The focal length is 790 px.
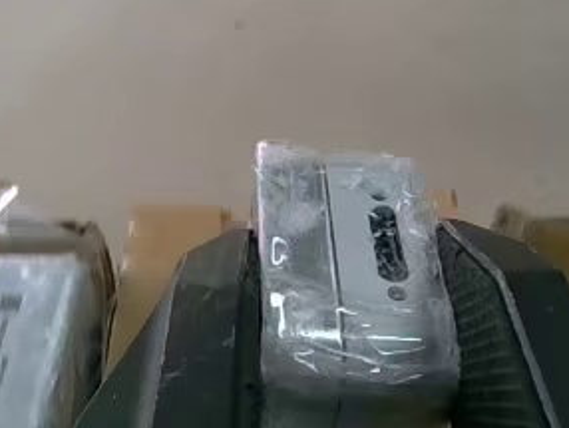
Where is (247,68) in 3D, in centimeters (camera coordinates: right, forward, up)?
(-1.1, 24.0, 4.5)

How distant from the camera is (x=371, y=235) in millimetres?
90

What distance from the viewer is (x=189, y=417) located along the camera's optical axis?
0.208ft

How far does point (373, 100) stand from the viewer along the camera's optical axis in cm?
22.8

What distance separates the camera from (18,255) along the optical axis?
12.5 cm

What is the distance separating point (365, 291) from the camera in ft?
0.274

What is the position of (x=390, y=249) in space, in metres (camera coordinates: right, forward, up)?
(0.012, 0.088, -0.004)

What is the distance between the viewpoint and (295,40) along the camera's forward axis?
25.1 cm

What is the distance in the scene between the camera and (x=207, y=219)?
0.471 feet

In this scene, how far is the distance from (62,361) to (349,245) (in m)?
0.048

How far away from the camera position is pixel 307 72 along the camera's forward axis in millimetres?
238

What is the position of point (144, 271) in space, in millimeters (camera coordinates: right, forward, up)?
(-25, 137, -10)

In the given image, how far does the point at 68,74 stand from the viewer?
0.239 m
